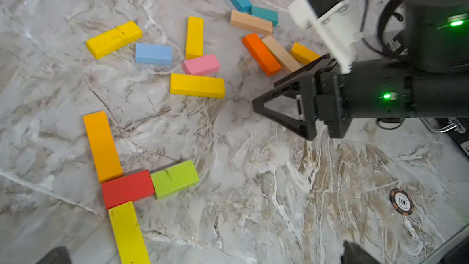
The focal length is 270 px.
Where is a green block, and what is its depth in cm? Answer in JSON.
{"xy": [175, 178], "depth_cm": 35.8}
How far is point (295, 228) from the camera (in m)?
0.377
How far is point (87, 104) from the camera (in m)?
0.397
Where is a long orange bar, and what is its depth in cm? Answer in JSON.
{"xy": [102, 146], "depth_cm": 35.8}
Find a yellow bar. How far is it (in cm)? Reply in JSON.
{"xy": [132, 248], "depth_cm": 31.0}
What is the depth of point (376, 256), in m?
0.383
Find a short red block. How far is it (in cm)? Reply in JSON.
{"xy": [126, 188], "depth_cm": 33.9}
